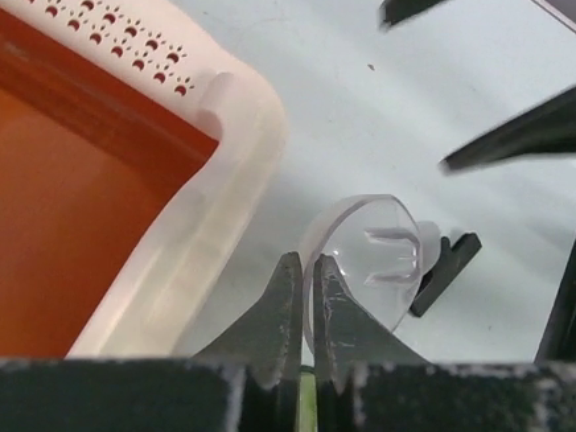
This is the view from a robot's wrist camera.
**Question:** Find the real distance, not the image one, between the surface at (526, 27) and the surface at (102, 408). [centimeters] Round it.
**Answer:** 68

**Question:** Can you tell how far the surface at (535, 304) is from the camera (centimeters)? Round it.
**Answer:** 50

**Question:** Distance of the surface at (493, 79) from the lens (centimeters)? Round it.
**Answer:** 55

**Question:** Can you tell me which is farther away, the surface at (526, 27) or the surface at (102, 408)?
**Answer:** surface at (526, 27)

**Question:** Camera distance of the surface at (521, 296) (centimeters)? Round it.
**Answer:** 49

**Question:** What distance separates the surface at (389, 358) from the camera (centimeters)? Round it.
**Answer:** 8

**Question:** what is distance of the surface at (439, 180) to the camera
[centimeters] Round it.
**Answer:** 50

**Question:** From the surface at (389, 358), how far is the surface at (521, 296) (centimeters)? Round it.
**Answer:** 47

